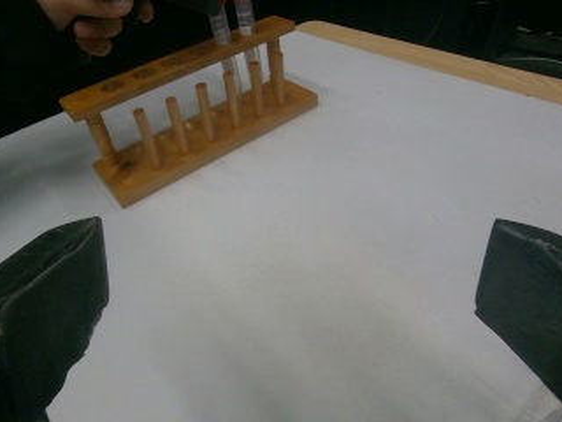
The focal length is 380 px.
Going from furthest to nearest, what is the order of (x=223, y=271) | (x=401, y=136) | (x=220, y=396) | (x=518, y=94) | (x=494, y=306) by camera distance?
1. (x=518, y=94)
2. (x=401, y=136)
3. (x=223, y=271)
4. (x=220, y=396)
5. (x=494, y=306)

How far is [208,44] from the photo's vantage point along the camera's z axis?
366mm

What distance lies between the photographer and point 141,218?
12.60 inches

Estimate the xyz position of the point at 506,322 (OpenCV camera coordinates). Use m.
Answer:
(0.047, 0.023, 0.083)

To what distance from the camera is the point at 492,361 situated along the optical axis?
22.1 centimetres

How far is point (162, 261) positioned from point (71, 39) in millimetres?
210

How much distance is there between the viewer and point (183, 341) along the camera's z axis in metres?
0.237

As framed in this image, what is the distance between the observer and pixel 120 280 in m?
0.274

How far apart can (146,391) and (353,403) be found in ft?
0.384

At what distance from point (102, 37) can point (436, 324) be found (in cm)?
34.6

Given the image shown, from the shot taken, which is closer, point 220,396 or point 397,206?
point 220,396

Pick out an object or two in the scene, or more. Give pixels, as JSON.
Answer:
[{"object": "rack", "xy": [188, 123]}]

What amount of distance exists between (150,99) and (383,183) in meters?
0.315

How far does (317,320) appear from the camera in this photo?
0.801 ft

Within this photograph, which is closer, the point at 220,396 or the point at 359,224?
the point at 220,396

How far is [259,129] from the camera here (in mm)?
391

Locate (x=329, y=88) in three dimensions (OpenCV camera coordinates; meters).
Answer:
(0.057, -0.146, 0.461)

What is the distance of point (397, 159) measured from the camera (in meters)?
0.356
